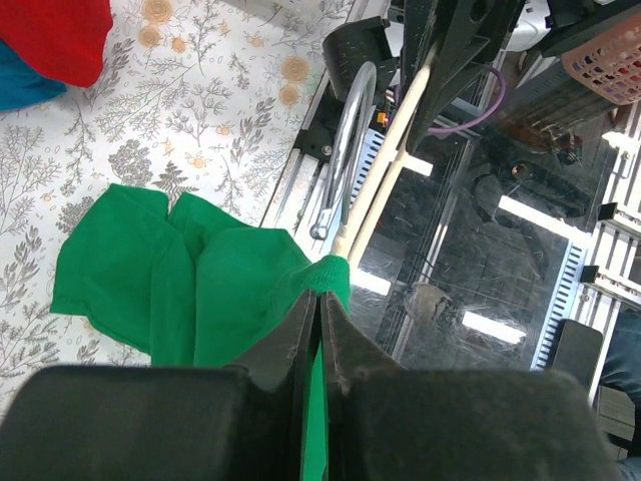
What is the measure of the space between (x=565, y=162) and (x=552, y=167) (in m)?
0.027

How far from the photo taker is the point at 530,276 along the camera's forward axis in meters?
0.616

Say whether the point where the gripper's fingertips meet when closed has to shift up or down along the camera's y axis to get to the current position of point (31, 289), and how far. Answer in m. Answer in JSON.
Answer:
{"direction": "down", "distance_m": 0.036}

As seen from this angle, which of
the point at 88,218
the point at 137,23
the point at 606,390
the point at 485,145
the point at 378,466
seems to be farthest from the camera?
the point at 606,390

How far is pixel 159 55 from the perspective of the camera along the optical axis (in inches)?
20.79

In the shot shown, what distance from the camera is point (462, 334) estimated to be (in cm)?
58.8

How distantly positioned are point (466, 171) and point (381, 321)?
0.267 metres

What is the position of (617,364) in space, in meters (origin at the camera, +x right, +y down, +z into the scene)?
(0.496, 0.200, 0.648)

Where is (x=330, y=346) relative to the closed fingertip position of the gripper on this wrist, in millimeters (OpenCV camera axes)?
(5, 4, -60)

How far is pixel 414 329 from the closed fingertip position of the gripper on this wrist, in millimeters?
458

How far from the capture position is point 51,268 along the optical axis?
0.488 metres

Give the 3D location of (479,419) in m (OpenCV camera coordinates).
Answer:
(0.013, 0.014, 0.032)

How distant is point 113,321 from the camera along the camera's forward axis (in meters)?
0.469

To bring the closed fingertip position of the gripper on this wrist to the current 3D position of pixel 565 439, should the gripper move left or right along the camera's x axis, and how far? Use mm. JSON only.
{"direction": "right", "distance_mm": 23}

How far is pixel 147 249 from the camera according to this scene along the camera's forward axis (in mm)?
478

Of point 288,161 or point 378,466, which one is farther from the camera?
point 288,161

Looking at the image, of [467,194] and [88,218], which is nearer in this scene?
[88,218]

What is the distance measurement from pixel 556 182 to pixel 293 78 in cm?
45.4

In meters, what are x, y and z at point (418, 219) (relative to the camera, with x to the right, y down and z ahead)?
(0.143, -0.039, 0.585)

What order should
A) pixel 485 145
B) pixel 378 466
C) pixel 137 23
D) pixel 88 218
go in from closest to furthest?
pixel 378 466
pixel 88 218
pixel 137 23
pixel 485 145

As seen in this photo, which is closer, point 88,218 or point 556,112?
point 88,218

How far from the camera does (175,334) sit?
46.3 centimetres

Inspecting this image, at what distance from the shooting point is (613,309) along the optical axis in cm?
64.0

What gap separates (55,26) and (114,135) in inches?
6.41

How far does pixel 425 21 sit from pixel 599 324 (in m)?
0.637

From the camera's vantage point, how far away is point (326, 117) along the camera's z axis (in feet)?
1.823

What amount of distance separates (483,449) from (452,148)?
625mm
